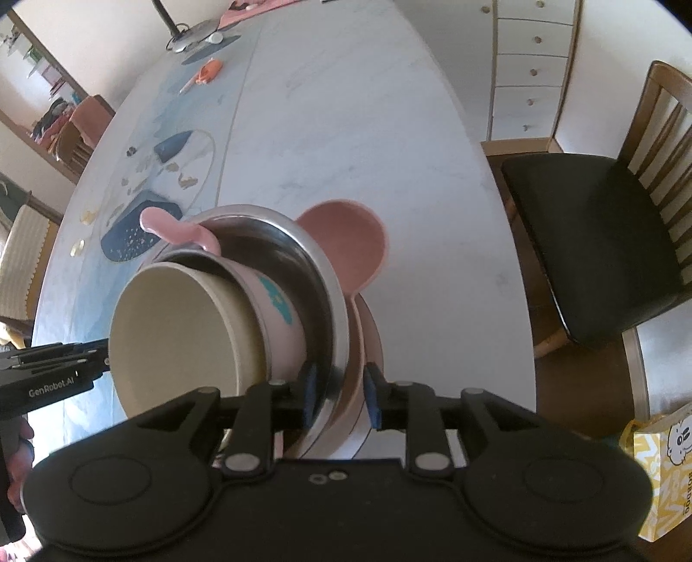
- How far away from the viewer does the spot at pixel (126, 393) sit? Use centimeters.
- 16.6 centimeters.
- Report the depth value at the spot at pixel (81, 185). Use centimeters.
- 53.4 centimeters.
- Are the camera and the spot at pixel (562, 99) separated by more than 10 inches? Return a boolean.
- True
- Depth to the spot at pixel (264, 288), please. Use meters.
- 0.140 meters.
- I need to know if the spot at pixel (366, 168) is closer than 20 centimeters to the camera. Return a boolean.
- False
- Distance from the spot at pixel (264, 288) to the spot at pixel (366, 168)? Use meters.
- 0.221 meters.
